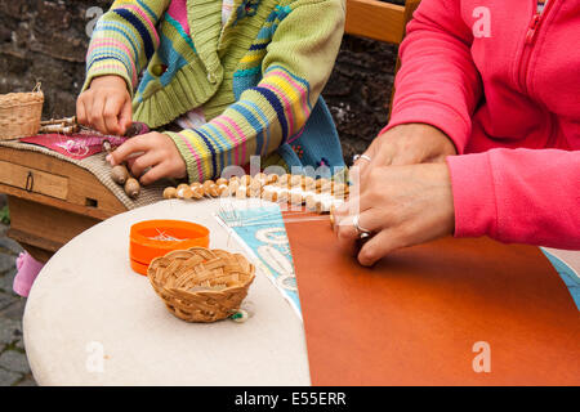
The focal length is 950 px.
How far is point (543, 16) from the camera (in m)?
1.154
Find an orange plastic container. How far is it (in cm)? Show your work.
Pixel: (161, 247)
Edge pixels: (129, 250), (206, 228)
Span in the image = √((206 − 129)² + (250 − 228)²) = 80 px
True span ≈ 9.1 cm
Distance = focal length × true span ÷ span in the image = 950 × 9.1 ÷ 80 = 108.1 cm
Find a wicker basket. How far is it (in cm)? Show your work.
Pixel: (201, 282)
Edge pixels: (150, 280), (249, 285)
Span in the image = √((249 − 150)² + (285 − 280)²) = 99 px
True span ≈ 10.3 cm
Distance = focal length × true span ÷ span in the image = 950 × 10.3 ÷ 99 = 98.8 cm
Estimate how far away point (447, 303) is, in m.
1.027
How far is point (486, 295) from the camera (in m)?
1.052
